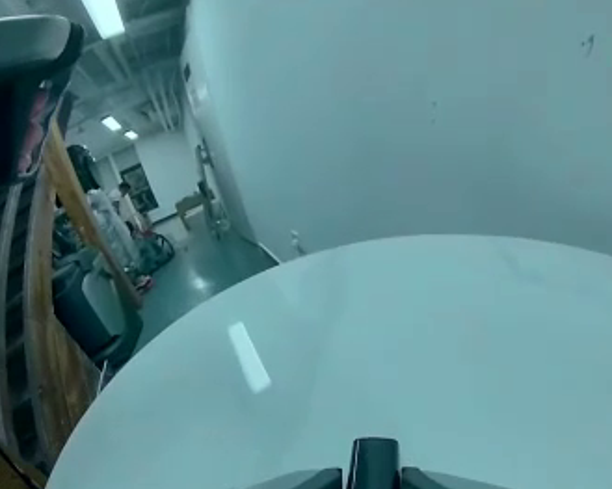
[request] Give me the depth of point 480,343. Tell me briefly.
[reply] Point 480,343 appears at a camera distance of 14.9 centimeters.
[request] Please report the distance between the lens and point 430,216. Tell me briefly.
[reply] The depth of point 430,216 is 51.6 centimeters.
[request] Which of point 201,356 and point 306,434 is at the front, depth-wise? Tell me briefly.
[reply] Checking point 201,356 against point 306,434, the one with less depth is point 306,434.
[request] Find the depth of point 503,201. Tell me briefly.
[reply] Point 503,201 appears at a camera distance of 35.7 centimeters.
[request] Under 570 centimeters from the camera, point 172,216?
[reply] yes
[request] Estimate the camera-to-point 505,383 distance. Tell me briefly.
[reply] The camera sees point 505,383 at a depth of 11.6 centimeters.
